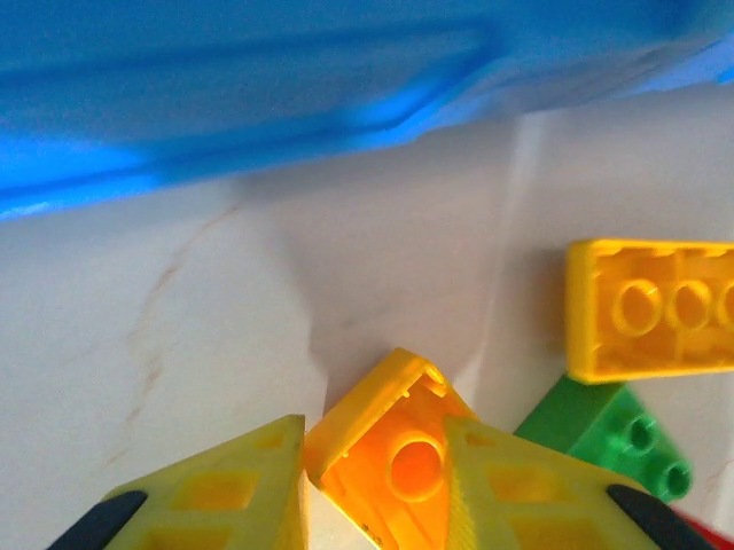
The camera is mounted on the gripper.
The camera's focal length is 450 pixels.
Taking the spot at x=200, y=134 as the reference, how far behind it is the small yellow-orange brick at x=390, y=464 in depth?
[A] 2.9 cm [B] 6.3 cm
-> A
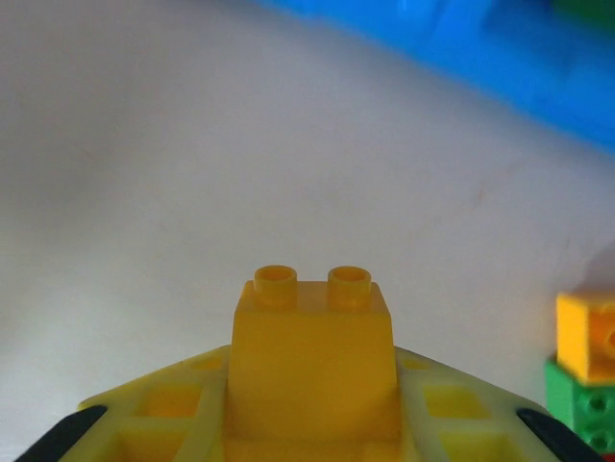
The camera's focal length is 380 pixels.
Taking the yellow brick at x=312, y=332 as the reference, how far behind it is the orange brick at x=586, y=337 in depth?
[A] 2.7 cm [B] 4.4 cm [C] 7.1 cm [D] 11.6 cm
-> C
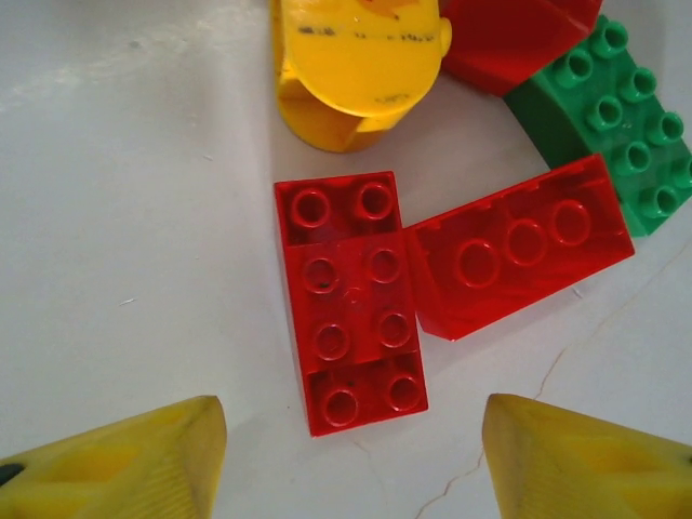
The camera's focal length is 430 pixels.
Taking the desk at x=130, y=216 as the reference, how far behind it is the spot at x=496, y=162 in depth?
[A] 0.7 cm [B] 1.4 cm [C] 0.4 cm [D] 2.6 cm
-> D
